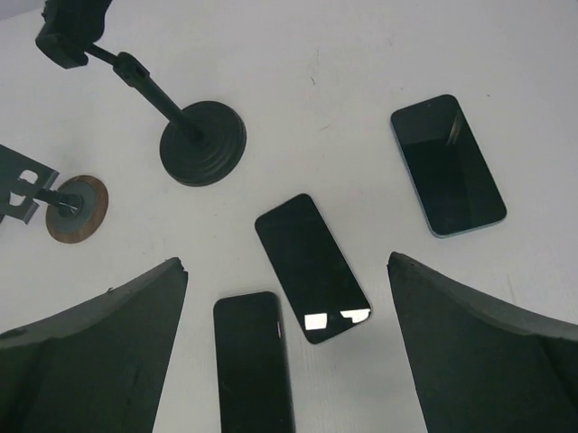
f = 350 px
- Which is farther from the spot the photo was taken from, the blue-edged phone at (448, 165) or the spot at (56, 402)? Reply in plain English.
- Looks like the blue-edged phone at (448, 165).
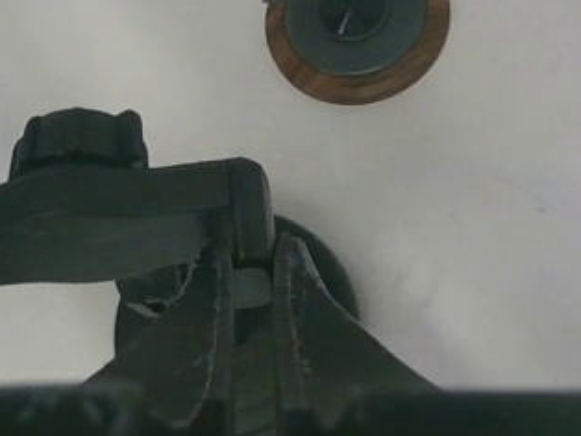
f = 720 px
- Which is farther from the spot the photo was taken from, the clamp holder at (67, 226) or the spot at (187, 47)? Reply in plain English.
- Looks like the spot at (187, 47).
